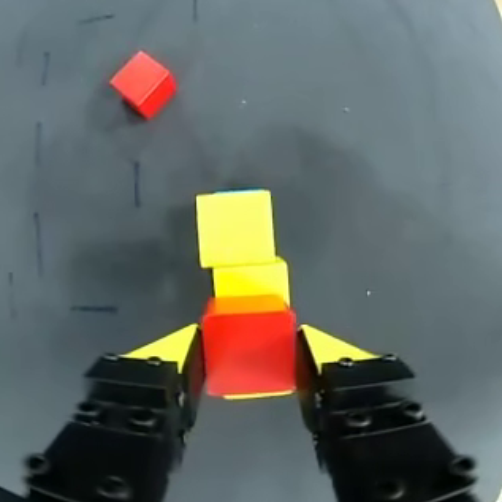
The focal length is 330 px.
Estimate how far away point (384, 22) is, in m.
0.25
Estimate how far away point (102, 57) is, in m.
0.23
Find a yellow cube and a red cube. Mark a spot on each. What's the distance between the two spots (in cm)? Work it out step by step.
Yellow cube: at (235, 219), depth ~ 13.5 cm
Red cube: at (143, 81), depth ~ 20.0 cm
Gap in the image plane ~ 10.7 cm
Depth gap = 20.0 - 13.5 = 6.5 cm
Total distance = sqrt(gap in the image plane**2 + depth gap**2) = sqrt(10.7**2 + 6.5**2) = 12.5 cm
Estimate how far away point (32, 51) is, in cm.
22.7
